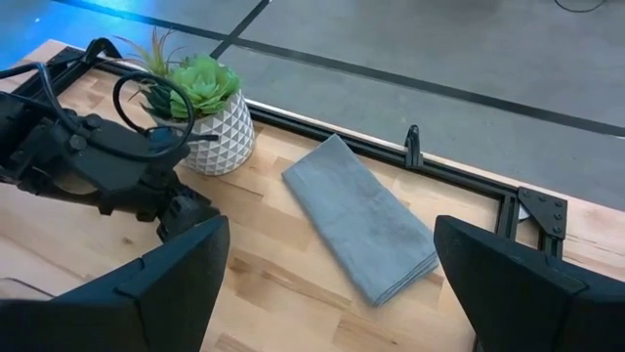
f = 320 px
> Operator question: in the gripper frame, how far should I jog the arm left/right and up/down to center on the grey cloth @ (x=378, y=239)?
It's 8.0 cm to the right and 18.0 cm down in the gripper's frame.
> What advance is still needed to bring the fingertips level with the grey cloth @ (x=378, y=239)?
28.4 cm ahead.
